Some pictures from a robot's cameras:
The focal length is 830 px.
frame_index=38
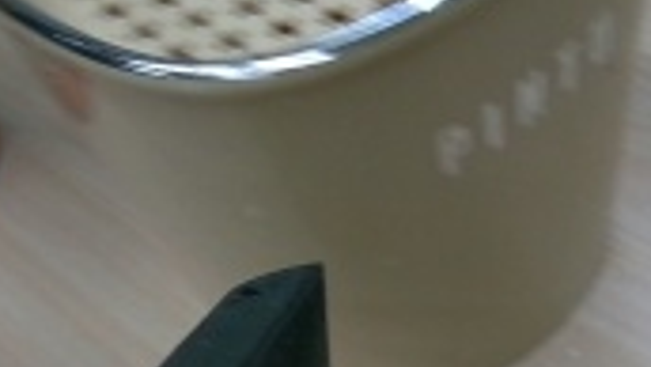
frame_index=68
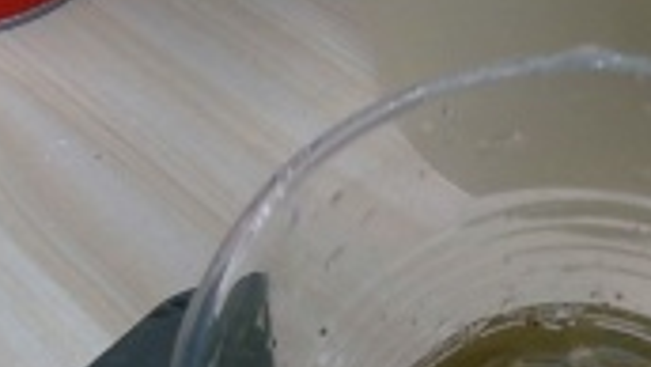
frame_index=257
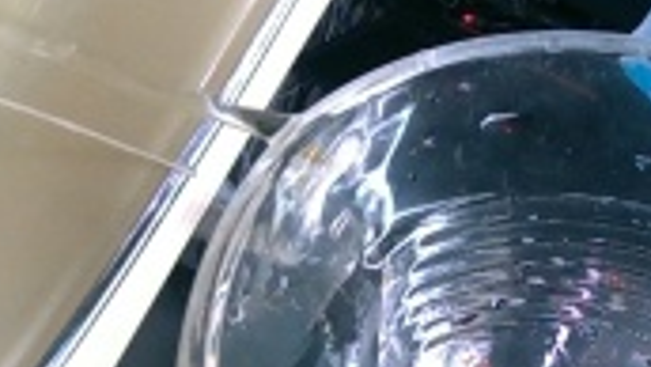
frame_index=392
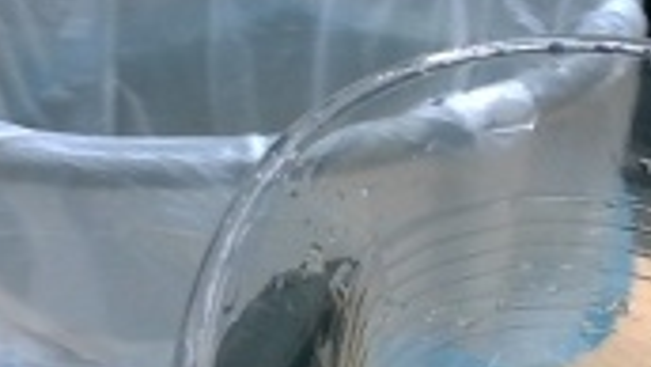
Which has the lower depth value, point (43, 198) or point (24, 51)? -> Point (43, 198)
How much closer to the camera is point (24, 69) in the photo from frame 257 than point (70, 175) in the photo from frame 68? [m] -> 0.109 m
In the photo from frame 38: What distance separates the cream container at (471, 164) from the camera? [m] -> 0.162 m
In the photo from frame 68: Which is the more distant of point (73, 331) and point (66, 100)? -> Point (66, 100)
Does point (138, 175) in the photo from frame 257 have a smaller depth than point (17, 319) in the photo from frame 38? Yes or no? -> Yes
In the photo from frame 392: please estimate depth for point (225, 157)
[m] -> 0.182 m
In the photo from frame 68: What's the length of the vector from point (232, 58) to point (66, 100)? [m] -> 0.045 m
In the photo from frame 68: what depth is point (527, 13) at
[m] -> 0.138 m
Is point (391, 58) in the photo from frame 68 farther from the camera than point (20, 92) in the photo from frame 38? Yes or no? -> No
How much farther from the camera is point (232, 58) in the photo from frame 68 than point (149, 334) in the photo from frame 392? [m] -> 0.046 m
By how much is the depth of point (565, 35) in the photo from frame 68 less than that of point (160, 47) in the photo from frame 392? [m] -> 0.235 m
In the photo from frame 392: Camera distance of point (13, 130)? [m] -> 0.192 m
